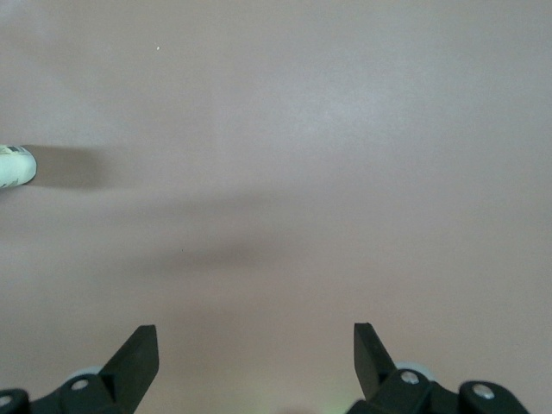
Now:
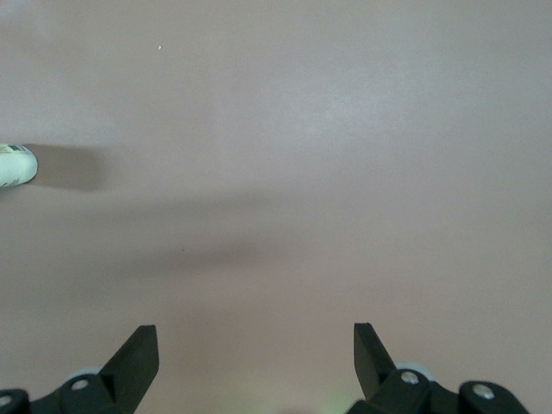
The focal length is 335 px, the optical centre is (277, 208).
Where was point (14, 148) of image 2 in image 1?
[13, 149]
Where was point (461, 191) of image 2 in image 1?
[459, 190]
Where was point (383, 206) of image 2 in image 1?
[382, 206]
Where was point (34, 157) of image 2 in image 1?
[33, 158]
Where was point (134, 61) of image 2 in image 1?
[133, 62]
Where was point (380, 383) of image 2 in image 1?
on the gripper
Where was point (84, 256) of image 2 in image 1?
[83, 257]
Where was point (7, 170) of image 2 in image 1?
[6, 171]
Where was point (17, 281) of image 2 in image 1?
[17, 282]
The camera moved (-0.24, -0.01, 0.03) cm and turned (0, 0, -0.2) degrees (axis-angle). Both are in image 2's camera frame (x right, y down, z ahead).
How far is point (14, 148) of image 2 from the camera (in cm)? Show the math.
In image 1: (13, 149)
Lens distortion: small
Without the rotation = (13, 149) rotated by (0, 0, 0.2) degrees = (13, 148)
Disparity in x = 13 - 14 = -1 px, too small to triangulate
Estimated depth: about 57.2 cm
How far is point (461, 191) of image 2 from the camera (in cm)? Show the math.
In image 1: (459, 190)
Lens distortion: small
Without the rotation = (459, 190) rotated by (0, 0, 0.2) degrees = (459, 191)
Disparity in x = 459 - 461 = -2 px, too small to triangulate
Estimated depth: about 60.5 cm
